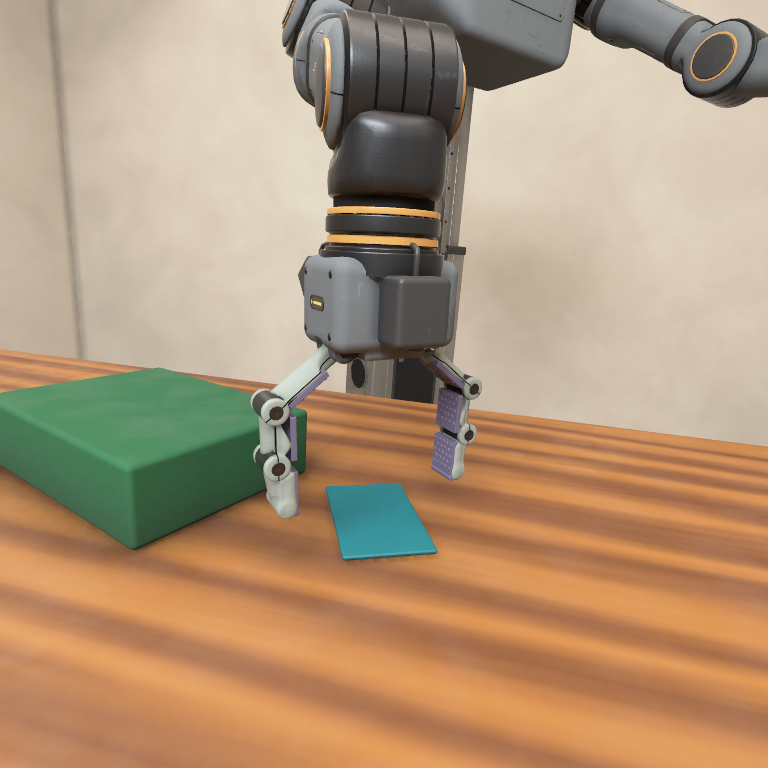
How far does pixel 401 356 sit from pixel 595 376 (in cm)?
195.8

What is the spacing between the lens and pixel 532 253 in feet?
6.539

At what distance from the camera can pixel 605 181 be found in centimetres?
187.8

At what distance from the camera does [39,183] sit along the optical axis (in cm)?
224.7

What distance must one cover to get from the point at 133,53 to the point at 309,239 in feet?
3.607

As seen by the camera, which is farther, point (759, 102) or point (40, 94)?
point (40, 94)

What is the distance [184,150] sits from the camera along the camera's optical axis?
2.217m

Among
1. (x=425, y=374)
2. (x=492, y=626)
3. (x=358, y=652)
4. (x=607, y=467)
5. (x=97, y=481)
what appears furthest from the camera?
(x=425, y=374)

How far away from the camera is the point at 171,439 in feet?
1.059

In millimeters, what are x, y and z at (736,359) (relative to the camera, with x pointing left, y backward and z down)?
(-1344, -1917, -93)

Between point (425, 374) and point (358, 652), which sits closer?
point (358, 652)

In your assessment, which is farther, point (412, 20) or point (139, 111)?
point (139, 111)

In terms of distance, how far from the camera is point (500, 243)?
2.011m

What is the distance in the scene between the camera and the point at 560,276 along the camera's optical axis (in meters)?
1.990

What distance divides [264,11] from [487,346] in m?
1.617

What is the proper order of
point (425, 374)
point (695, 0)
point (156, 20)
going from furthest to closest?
point (156, 20) > point (695, 0) > point (425, 374)

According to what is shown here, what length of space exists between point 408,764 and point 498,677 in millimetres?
59

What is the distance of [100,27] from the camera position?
2175mm

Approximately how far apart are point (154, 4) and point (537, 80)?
1613mm

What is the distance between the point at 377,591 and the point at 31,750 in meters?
0.156

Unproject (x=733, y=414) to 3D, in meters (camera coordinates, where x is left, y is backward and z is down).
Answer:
(-1.365, -1.964, 0.119)

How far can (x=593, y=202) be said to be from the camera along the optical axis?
1903mm

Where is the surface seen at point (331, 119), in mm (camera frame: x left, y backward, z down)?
(26, -246, -129)
